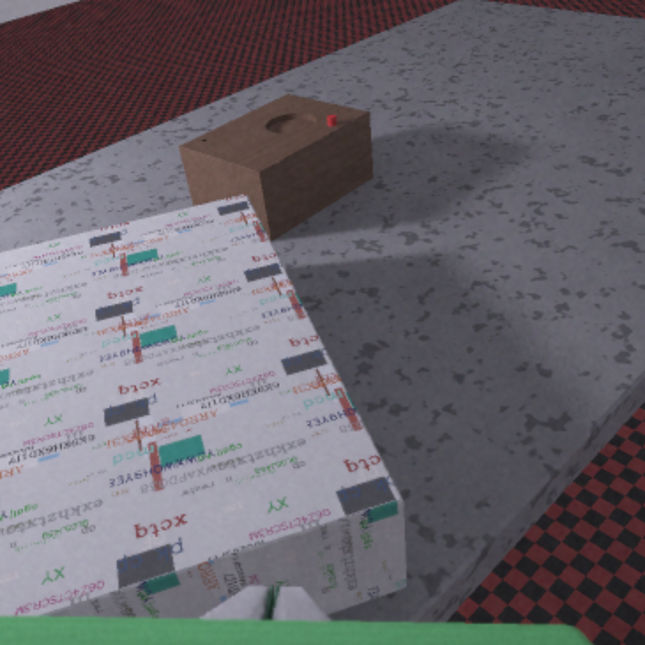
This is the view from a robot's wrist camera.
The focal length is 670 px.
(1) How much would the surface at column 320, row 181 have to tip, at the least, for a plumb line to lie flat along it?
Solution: approx. 0 degrees
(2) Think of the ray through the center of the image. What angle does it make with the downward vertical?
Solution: approx. 53 degrees
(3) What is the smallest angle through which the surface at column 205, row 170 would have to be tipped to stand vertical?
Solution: approx. 0 degrees
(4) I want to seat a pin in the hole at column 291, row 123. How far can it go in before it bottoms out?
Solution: approx. 0.5 centimetres
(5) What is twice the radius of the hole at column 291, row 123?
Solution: approx. 4.0 centimetres
